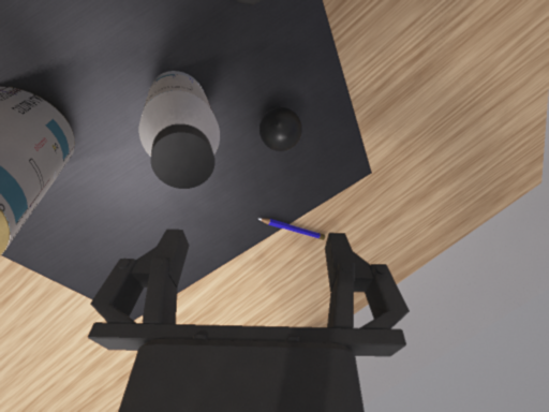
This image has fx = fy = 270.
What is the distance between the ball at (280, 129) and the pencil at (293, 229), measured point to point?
15 cm
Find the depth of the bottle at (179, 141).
12 cm
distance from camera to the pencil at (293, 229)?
34 cm
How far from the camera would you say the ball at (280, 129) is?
23 cm
